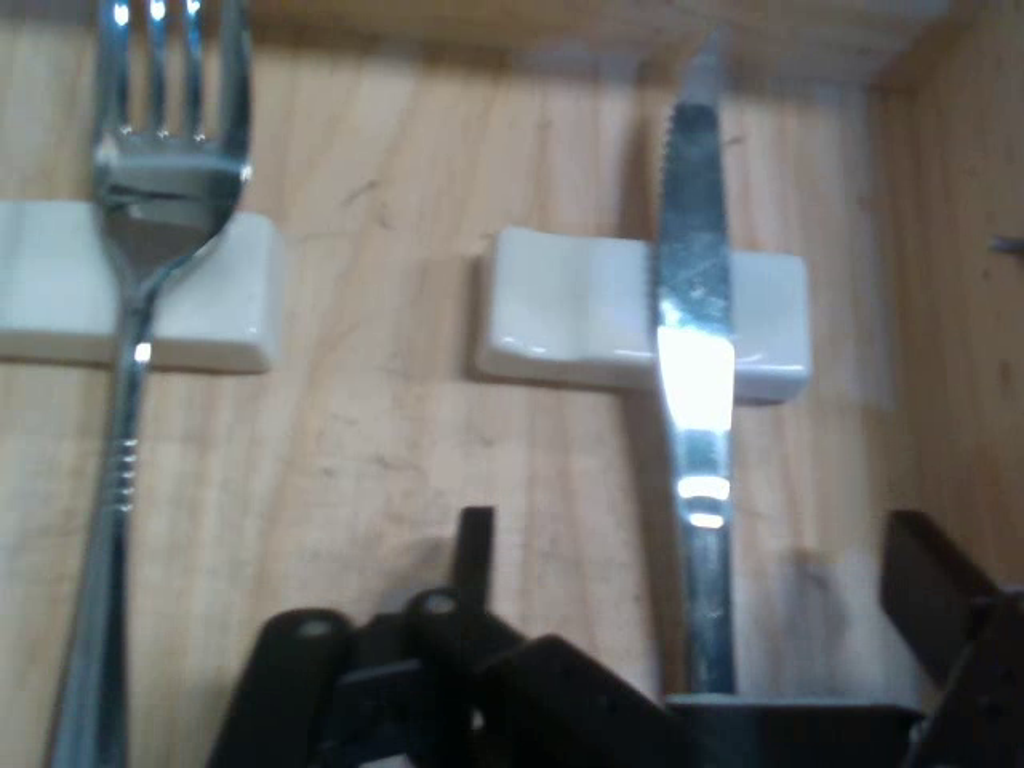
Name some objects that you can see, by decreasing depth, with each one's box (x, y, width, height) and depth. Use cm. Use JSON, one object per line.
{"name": "white ceramic cutlery rest", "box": [477, 227, 336, 176], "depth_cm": 21.6}
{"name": "silver table knife", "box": [654, 40, 80, 653], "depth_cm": 21.4}
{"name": "silver fork", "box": [50, 0, 200, 768], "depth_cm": 20.5}
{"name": "white ceramic cutlery rest", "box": [0, 202, 285, 171], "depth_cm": 20.4}

